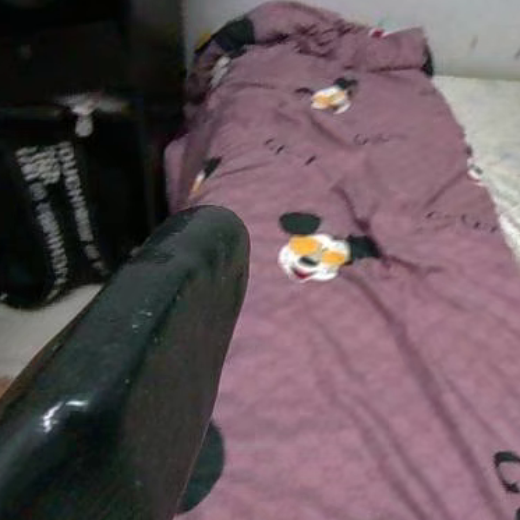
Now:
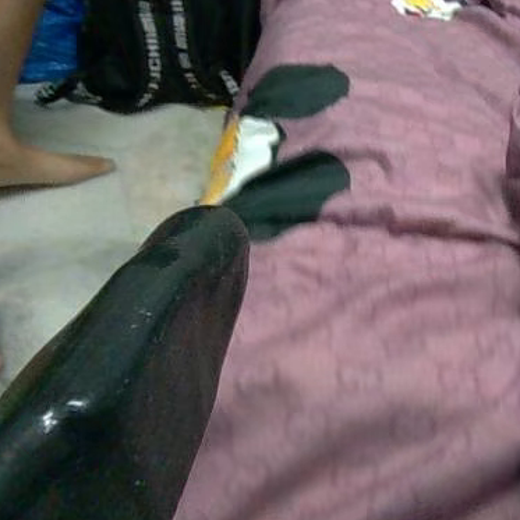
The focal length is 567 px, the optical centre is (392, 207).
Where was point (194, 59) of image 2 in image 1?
[101, 247]
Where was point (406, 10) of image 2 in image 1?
[293, 268]
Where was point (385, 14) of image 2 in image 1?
[270, 286]
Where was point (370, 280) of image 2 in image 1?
out of view
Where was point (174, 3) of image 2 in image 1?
[75, 199]
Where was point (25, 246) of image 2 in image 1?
out of view
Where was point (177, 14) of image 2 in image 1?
[79, 209]
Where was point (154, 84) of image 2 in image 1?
[61, 279]
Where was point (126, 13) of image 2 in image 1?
[24, 215]
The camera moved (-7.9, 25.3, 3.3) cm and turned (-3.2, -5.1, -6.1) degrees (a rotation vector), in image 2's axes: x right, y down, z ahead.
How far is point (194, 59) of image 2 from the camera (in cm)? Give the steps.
Match in image 1: (101, 247)
Lens distortion: small
Corrected for the turn = (101, 247) rotated by (3.2, 5.1, 6.1) degrees = (161, 187)
Shift in y = 187 - 59 = 128 px
Pixels from centre = 187 - 207 = -20 px
Depth = (focal length * move down - pixels from centre * move ahead) / shift = (567 * 25.3 - (-20) * 3.3) / 128 = (14345.1 - (-66)) / 128 = 14411.1 / 128 = 112.6 cm
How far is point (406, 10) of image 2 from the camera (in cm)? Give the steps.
Match in image 1: (293, 268)
Lens distortion: small
Corrected for the turn = (293, 268) rotated by (3.2, 5.1, 6.1) degrees = (340, 228)
Shift in y = 228 - 10 = 218 px
Pixels from centre = 228 - 207 = 21 px
Depth = (focal length * move down - pixels from centre * move ahead) / shift = (567 * 25.3 - 21 * 3.3) / 218 = (14345.1 - 69.3) / 218 = 14275.8 / 218 = 65.5 cm
